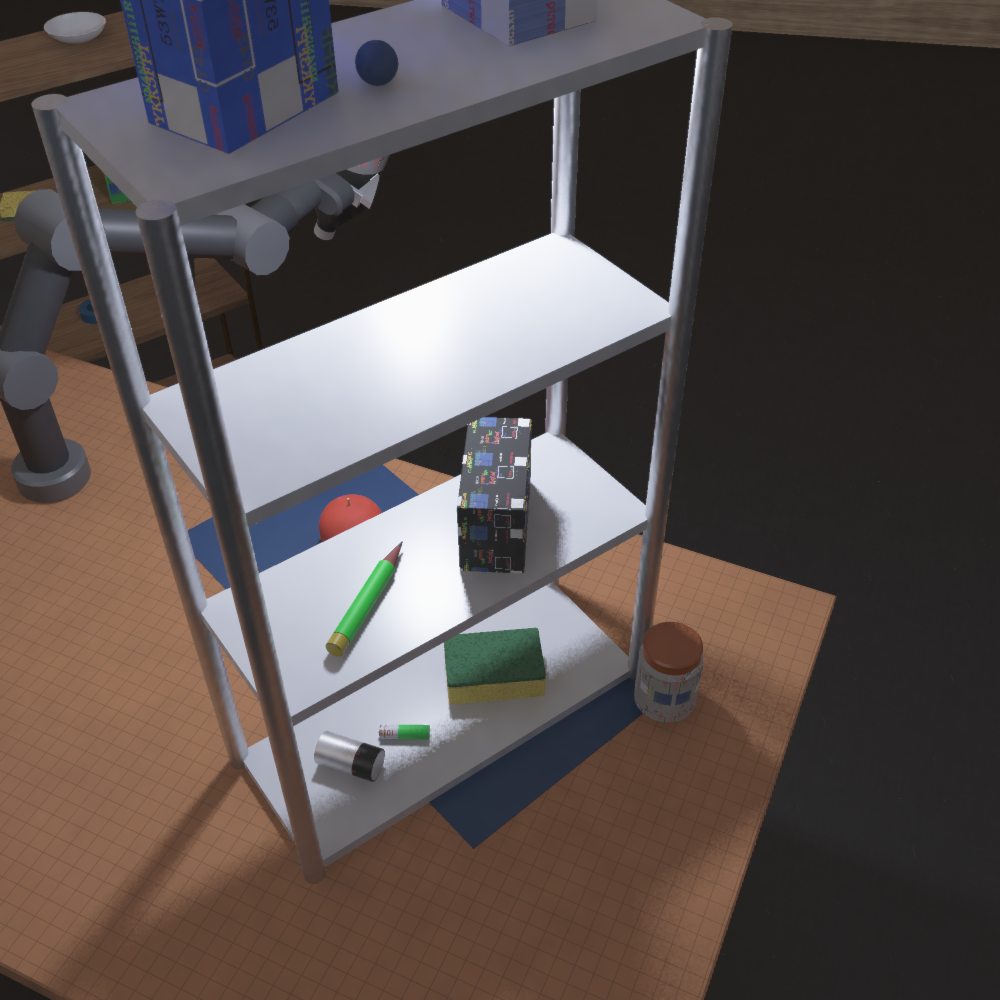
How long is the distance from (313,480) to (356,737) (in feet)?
1.525

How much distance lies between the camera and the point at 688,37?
75.2 cm

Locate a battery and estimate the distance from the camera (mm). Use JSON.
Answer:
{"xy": [349, 756], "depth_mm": 1120}

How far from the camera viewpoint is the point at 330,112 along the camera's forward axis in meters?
0.673

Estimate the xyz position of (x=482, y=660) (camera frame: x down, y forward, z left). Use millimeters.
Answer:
(165, 1196, 18)

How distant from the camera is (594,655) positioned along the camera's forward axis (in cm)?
124.4

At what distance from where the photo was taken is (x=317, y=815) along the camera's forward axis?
1.109 m

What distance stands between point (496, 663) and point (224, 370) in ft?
1.524

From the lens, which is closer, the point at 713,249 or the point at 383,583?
the point at 383,583

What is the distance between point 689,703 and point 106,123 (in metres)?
0.783

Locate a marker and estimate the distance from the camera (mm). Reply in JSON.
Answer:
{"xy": [362, 603], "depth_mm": 981}

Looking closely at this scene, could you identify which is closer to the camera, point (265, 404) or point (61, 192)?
point (61, 192)

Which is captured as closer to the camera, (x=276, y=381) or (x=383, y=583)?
(x=276, y=381)

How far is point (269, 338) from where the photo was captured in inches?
106.26

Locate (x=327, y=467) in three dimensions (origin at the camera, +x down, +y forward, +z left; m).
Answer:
(-0.022, 0.791, 0.117)

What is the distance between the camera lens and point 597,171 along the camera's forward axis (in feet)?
10.646

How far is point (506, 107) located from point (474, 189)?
2.559 metres

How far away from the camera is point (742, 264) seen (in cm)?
290.7

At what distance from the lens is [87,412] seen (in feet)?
5.115
